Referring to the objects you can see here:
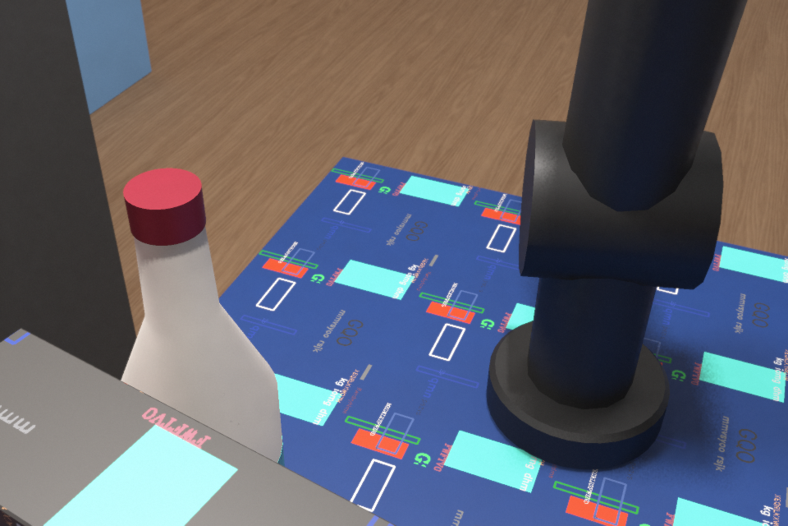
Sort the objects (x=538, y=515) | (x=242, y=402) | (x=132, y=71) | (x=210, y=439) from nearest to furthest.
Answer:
(x=210, y=439) → (x=242, y=402) → (x=538, y=515) → (x=132, y=71)

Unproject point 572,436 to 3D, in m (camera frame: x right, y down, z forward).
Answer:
(0.121, 0.118, 0.606)

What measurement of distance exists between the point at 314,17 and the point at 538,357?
2.404m

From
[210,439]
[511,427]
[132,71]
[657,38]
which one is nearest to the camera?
[210,439]

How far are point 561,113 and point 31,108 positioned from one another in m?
1.629

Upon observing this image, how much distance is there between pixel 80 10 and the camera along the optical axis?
217.7 centimetres

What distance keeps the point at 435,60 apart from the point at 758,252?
6.181 feet

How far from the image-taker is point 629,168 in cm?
49.1

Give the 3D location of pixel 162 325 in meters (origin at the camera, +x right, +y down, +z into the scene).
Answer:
(-0.097, 0.026, 0.374)

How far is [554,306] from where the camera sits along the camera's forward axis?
23.16 inches

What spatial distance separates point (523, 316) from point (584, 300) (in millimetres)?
187

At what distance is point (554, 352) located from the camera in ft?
1.993

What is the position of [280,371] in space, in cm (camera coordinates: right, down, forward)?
(-8.9, 8.4, 69.8)

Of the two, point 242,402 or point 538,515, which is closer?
point 242,402

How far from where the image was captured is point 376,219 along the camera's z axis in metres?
0.866

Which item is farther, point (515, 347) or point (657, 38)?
point (515, 347)

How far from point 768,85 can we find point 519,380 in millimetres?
2191

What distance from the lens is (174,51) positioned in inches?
103.52

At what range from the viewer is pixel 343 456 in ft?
2.071

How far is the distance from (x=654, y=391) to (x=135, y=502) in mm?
465

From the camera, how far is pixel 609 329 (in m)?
0.579

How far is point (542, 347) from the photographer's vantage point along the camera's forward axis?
0.617m
